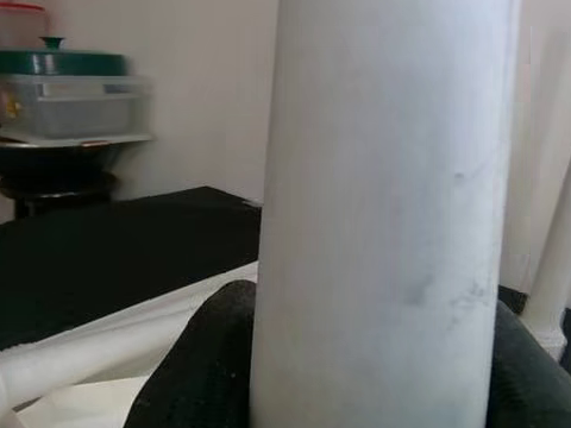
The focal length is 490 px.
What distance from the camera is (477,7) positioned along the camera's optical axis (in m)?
0.055

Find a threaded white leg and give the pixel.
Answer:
(52, 367)

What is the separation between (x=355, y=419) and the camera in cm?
5.4

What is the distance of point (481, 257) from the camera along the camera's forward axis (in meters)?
0.056

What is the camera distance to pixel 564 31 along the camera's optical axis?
0.623 meters

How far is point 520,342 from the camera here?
0.217ft

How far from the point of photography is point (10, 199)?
100.2 cm

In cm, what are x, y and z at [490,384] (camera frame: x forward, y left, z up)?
(6.1, -2.7, -2.2)

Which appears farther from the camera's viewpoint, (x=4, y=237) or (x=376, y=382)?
(x=4, y=237)

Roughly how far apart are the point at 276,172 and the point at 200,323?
29 mm

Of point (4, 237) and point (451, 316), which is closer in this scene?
point (451, 316)

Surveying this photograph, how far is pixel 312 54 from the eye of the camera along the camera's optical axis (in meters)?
0.058

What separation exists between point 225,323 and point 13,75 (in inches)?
41.63

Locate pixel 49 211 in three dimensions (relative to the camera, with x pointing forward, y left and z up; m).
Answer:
(1.043, 0.503, 0.005)

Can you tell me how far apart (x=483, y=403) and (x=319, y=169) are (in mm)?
36

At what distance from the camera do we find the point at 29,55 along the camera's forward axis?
934 millimetres

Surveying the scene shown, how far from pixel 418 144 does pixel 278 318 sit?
26 millimetres
